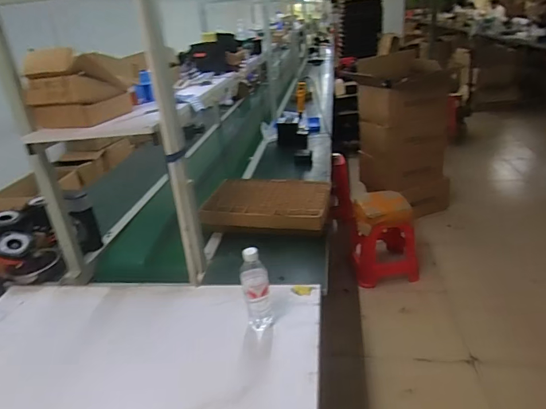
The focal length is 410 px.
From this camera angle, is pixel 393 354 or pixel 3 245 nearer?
pixel 3 245

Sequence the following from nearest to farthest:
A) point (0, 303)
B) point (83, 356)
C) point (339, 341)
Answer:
point (83, 356)
point (0, 303)
point (339, 341)

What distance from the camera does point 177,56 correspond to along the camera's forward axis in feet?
6.268

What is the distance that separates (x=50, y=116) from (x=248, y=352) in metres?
0.886

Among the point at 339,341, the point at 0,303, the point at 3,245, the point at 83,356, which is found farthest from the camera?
the point at 339,341

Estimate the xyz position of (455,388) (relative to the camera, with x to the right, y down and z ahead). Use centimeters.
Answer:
(87.8, 88.6, 196.0)

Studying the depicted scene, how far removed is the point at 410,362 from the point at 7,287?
75.60 inches

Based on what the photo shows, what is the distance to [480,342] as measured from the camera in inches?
78.89

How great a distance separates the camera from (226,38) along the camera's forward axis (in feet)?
6.758

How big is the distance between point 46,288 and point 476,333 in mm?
1956

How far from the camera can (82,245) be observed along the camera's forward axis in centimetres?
154.9

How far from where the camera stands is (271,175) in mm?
2672

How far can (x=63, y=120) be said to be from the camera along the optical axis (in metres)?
1.201

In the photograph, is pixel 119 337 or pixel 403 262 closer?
pixel 119 337

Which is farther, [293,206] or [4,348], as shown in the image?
[293,206]

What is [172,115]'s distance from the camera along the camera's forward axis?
1.147 metres

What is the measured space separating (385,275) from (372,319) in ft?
0.897

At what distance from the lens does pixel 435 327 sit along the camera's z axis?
87.46 inches

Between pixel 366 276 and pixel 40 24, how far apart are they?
2.111 metres

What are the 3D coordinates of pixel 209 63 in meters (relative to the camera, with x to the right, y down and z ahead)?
(-0.320, -0.705, 2.043)

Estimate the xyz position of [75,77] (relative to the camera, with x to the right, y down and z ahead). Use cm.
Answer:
(-55.4, -35.9, 114.7)

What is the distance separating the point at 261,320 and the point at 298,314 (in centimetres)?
10.2

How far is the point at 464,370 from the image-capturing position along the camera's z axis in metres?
1.986
